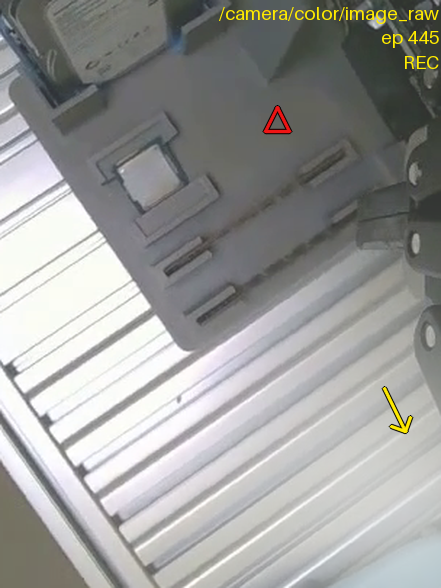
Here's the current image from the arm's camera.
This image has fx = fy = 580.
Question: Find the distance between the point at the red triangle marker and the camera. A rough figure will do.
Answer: Roughly 367 mm

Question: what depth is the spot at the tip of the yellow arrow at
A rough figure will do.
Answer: Roughly 391 mm

